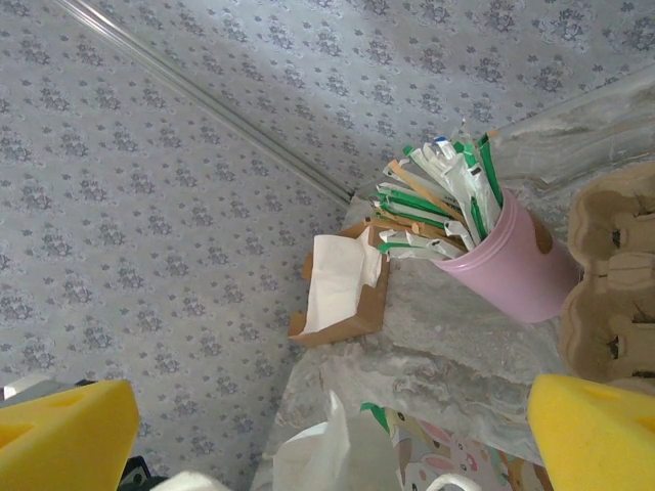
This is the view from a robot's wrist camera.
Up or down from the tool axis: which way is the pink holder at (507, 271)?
down
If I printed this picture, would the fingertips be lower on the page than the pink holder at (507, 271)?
yes
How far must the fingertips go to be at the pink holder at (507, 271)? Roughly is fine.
~354 mm
